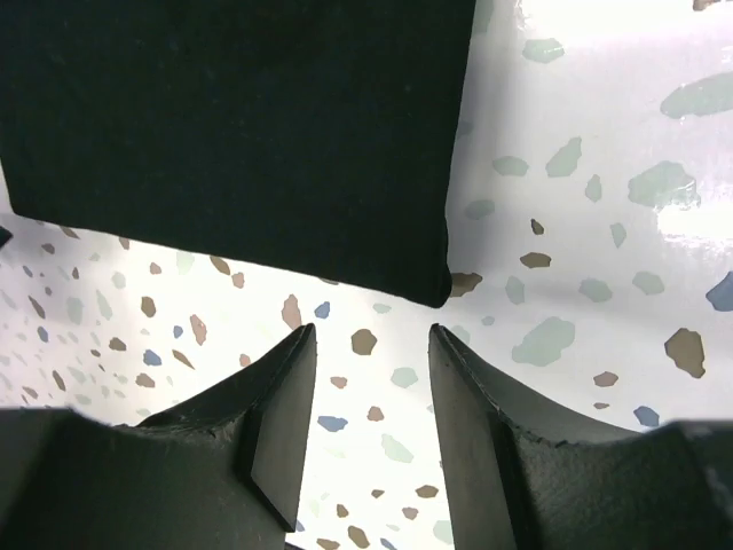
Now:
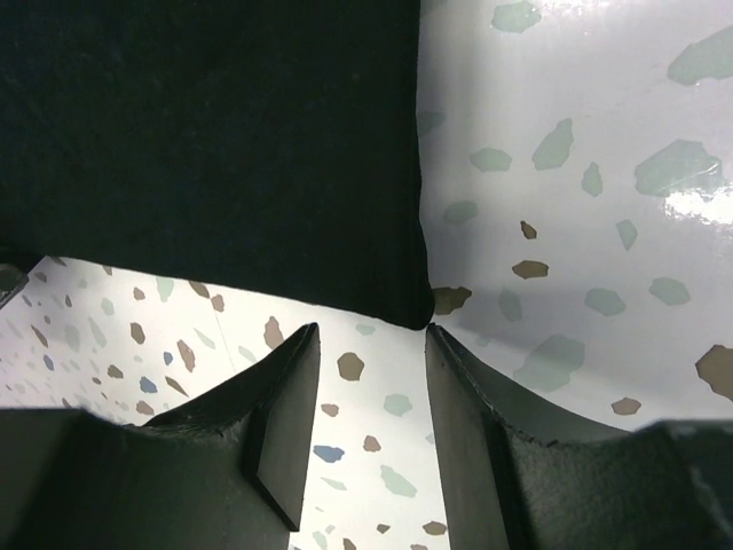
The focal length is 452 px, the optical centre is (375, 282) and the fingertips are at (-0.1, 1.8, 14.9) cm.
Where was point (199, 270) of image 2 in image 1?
[233, 248]
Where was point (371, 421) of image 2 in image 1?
[377, 392]
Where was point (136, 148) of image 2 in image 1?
[178, 132]
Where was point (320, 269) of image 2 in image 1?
[349, 252]
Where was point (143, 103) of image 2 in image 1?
[194, 91]
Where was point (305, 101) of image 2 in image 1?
[354, 104]
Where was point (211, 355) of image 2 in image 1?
[224, 329]
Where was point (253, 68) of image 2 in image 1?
[308, 70]
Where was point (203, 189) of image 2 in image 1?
[243, 174]
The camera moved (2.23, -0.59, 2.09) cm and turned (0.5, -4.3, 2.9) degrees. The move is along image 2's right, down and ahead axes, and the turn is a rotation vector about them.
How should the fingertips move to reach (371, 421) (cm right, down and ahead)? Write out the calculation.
Match in image 1: (377, 392)
Lens distortion: small
With the camera's turn undone = (377, 392) rotated by (-0.5, 4.3, -2.9) degrees = (417, 395)
Disparity in x = 417 - 371 = 46 px
Pixels from centre = 417 - 375 = 42 px
Depth = (focal length * move right - pixels from centre * move ahead) / disparity = (452 * 2.23 - 42 * 2.09) / 46 = (1007.96 - 87.78) / 46 = 920.18 / 46 = 20.0 cm
Right of the camera = (x - centre x) * depth / focal length = (371 - 375) * 20.0 / 452 = -0.2 cm
Down from the camera = (y - centre y) * depth / focal length = (421 - 282) * 20.0 / 452 = 6.2 cm
From the fingertips = (right, down, depth) - fingertips = (-0.2, 6.2, 20.0) - (-0.1, 1.8, 14.9) = (-0.1, 4.4, 5.1) cm
Between the fingers? no
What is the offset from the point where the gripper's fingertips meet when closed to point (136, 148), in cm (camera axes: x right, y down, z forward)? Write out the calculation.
Match in image 1: (178, 132)
Lens distortion: small
With the camera's turn undone = (178, 132) rotated by (-0.5, 4.3, -2.9) degrees = (211, 150)
Disparity in x = 211 - 136 = 75 px
Pixels from centre = 211 - 375 = -164 px
Depth = (focal length * move right - pixels from centre * move ahead) / disparity = (452 * 2.23 - (-164) * 2.09) / 75 = (1007.96 - (-342.76)) / 75 = 1350.72 / 75 = 18.0 cm
Right of the camera = (x - centre x) * depth / focal length = (136 - 375) * 18.0 / 452 = -9.5 cm
Down from the camera = (y - centre y) * depth / focal length = (148 - 282) * 18.0 / 452 = -5.3 cm
From the fingertips = (right, down, depth) - fingertips = (-9.5, -5.3, 18.0) - (-0.1, 1.8, 14.9) = (-9.4, -7.1, 3.1) cm
Between the fingers? no
